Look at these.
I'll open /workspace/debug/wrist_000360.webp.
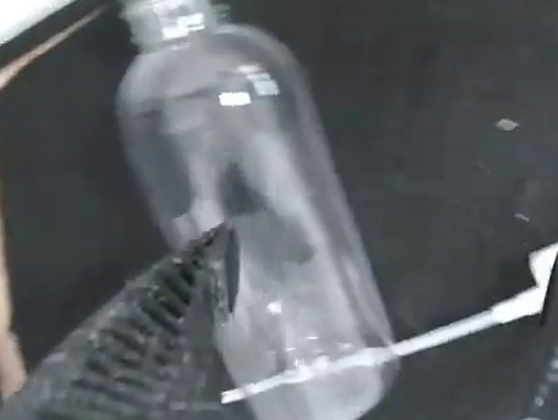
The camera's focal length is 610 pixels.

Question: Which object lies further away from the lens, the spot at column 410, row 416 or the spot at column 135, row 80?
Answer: The spot at column 410, row 416.

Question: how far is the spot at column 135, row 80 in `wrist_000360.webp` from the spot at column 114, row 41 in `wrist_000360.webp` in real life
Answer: 0.012 m.

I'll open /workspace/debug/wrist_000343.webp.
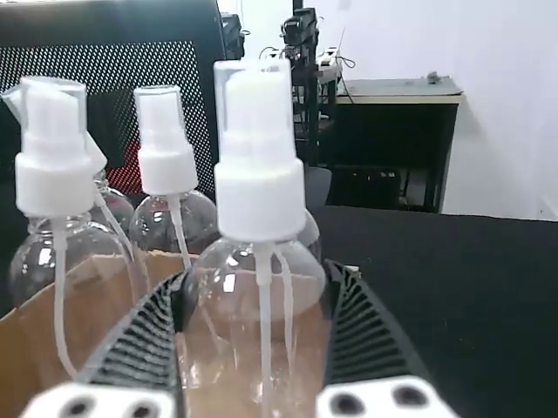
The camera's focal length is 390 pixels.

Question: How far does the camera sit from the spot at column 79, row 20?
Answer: 0.393 m.

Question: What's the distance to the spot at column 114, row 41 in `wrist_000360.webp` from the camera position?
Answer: 0.156 m.

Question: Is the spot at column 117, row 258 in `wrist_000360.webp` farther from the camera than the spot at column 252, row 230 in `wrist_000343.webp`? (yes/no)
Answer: Yes.

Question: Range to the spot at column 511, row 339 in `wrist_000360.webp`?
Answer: 0.189 m.

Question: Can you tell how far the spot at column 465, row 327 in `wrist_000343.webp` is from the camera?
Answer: 0.228 m.

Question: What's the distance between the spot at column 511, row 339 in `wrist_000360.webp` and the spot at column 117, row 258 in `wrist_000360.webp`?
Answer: 0.119 m.

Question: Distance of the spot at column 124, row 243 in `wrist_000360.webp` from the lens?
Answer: 0.174 m.

